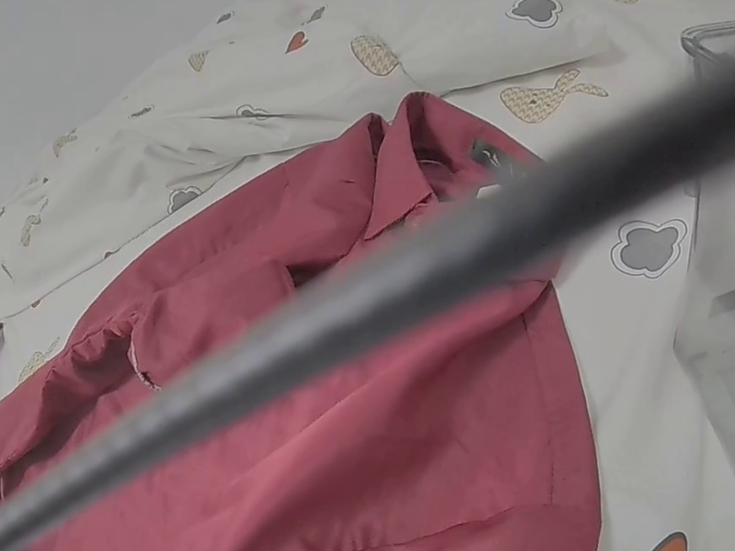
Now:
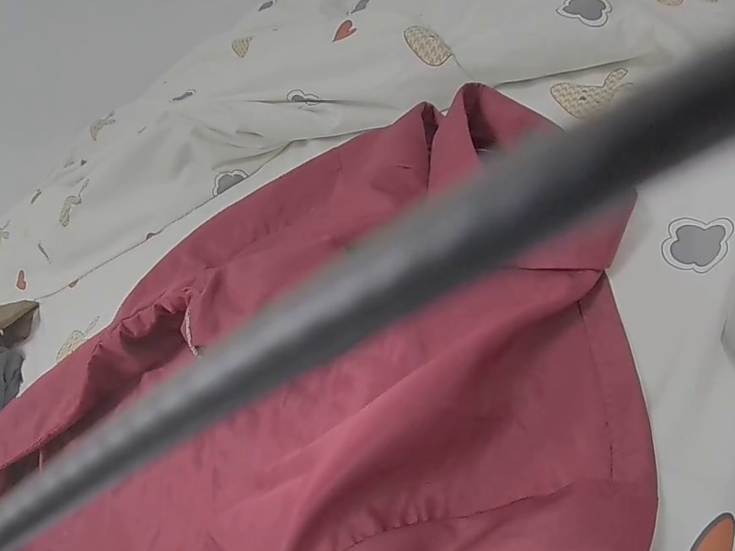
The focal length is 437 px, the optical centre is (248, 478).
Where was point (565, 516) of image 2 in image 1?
[500, 544]
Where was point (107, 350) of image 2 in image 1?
[60, 375]
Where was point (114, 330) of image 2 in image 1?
[66, 355]
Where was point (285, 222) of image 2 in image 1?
[232, 242]
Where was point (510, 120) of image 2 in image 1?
[455, 128]
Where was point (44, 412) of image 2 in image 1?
[3, 437]
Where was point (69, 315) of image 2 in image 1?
[31, 336]
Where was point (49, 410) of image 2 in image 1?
[8, 435]
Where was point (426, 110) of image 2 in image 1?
[373, 122]
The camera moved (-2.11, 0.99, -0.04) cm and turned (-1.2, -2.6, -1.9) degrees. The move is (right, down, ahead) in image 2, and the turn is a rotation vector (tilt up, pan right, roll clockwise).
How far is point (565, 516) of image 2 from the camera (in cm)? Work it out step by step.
Match in image 1: (500, 544)
Lens distortion: too large to triangulate
Depth: about 14.2 cm
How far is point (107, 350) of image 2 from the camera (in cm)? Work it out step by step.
Match in image 1: (60, 375)
Lens distortion: too large to triangulate
Depth: about 37.0 cm
